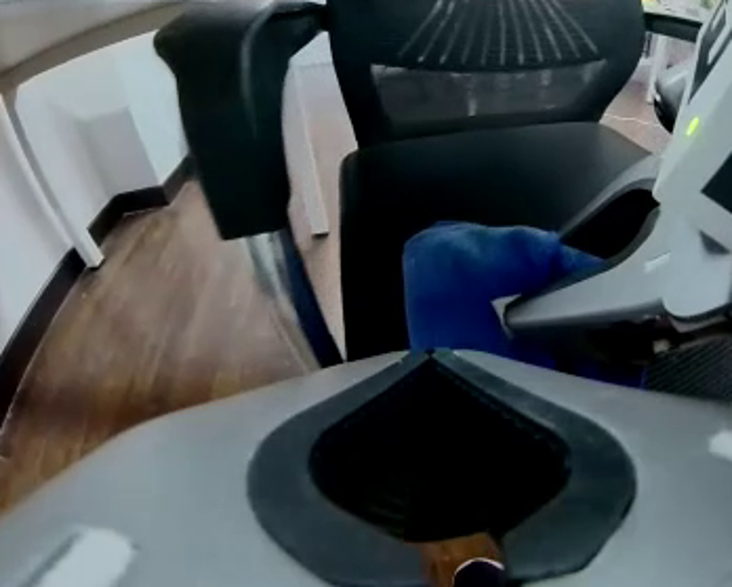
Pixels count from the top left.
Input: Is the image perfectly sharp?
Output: No, it looks somewhat soft and blurry.
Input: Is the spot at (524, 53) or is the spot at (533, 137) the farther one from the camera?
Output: The spot at (533, 137) is more distant.
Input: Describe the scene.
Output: A black office chair with a mesh back stands on a brown wood-look floor, with a blue cloth on or in front of its seat. A grey and white robotic device reaches in from the right, and a grey surface with a dark opening fills the foreground. White walls with a dark baseboard and white table legs are visible on the left.
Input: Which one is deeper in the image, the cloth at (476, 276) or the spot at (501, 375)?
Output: The cloth at (476, 276), I'd say.
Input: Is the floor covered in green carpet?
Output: No, the floor is brown and looks like wood.
